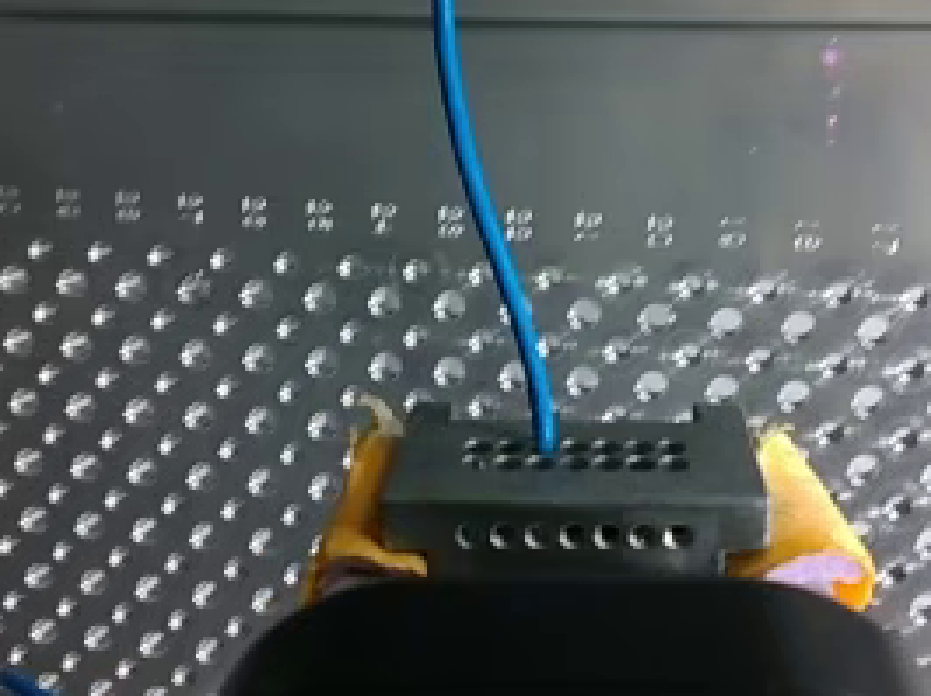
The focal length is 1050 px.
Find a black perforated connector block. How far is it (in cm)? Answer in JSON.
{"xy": [642, 501], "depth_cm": 10.7}
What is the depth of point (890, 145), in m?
0.276
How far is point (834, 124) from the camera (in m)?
0.277
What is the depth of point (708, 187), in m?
0.286
